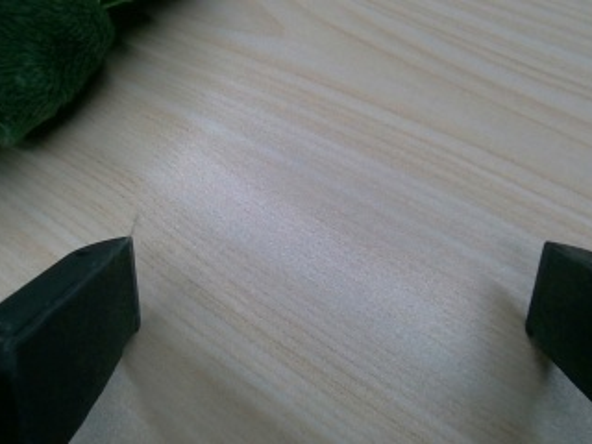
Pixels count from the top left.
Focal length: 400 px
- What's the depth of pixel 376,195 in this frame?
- 11.4 centimeters
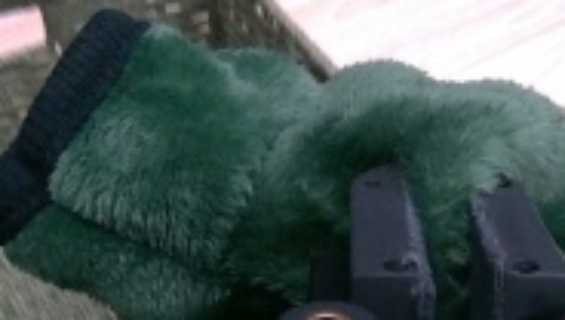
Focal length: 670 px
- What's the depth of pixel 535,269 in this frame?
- 7.6 centimeters
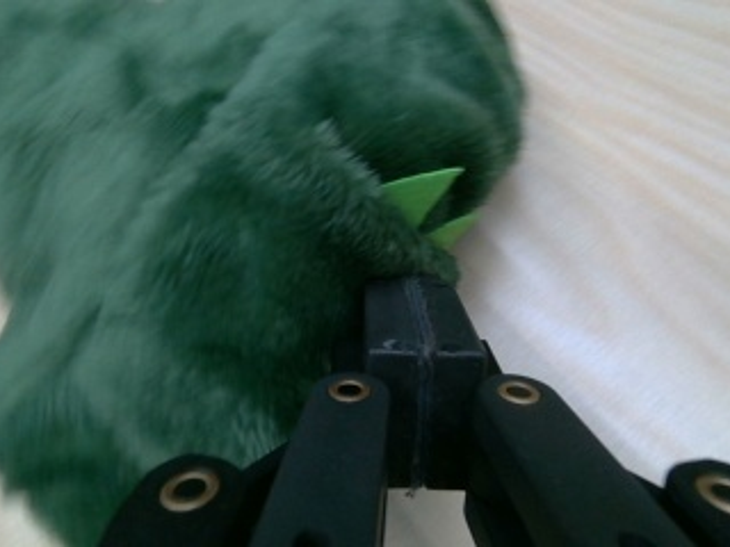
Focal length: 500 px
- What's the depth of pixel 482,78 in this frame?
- 10.5 centimeters
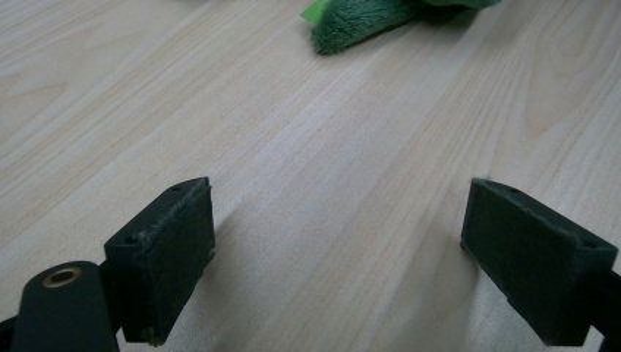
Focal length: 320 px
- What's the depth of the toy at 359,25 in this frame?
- 13.7 centimeters
